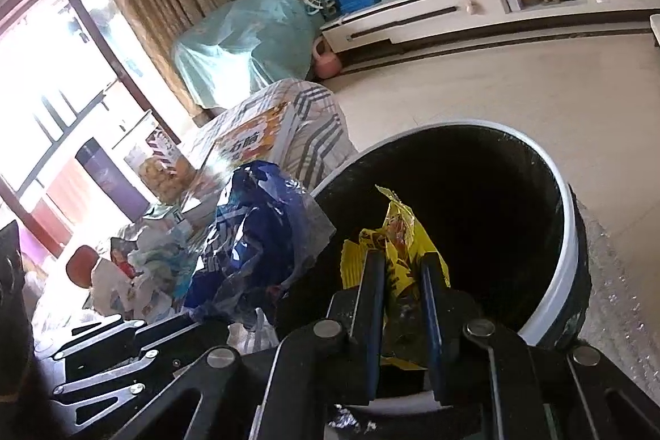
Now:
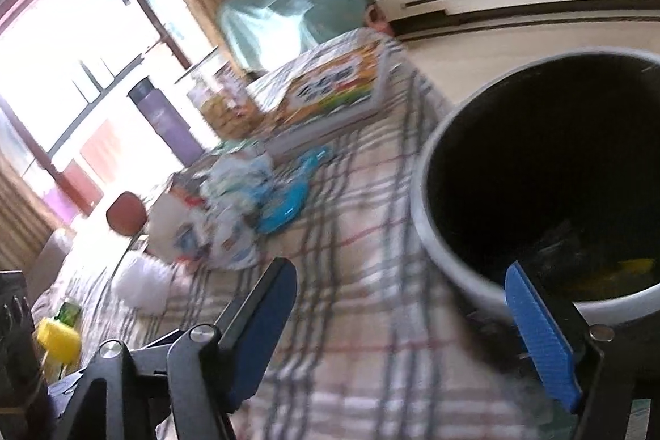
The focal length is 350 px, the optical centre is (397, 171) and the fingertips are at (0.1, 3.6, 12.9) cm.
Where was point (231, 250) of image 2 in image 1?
[150, 314]
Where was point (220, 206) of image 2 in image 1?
[142, 274]
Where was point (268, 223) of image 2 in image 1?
[179, 290]
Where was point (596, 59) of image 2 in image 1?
[456, 130]
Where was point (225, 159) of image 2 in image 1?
[149, 228]
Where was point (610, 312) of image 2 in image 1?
[395, 410]
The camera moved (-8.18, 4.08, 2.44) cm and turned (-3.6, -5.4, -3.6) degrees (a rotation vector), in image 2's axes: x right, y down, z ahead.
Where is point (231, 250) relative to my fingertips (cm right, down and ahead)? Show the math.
In image 1: (150, 314)
Lens distortion: too large to triangulate
Estimated depth ≈ 25.1 cm
Right of the camera ≈ -13.2 cm
Down from the camera ≈ 6.3 cm
From the fingertips = (right, down, depth) - fingertips = (-13.2, 6.3, 25.1) - (0.1, 3.6, 12.9) = (-13.3, 2.7, 12.2) cm
Would closing now pinch that exact spot? no
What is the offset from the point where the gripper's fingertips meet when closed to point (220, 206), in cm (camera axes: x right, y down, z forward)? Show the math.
In image 1: (142, 274)
Lens distortion: too large to triangulate
Estimated depth ≈ 29.2 cm
Right of the camera ≈ -16.3 cm
Down from the camera ≈ 3.2 cm
From the fingertips = (right, down, depth) - fingertips = (-16.3, 3.2, 29.2) - (0.1, 3.6, 12.9) = (-16.4, -0.4, 16.3) cm
Would closing now pinch that exact spot? no
